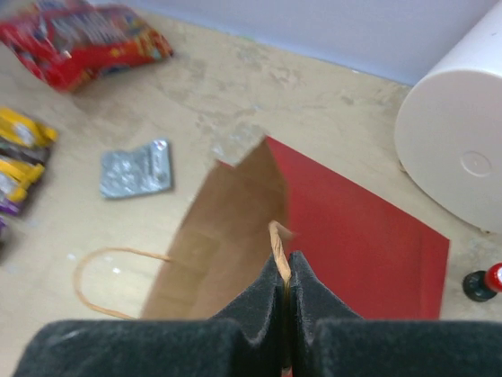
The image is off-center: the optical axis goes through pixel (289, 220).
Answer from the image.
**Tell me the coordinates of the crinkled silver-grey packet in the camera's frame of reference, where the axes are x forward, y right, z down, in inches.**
21.3, -9.0, -3.0

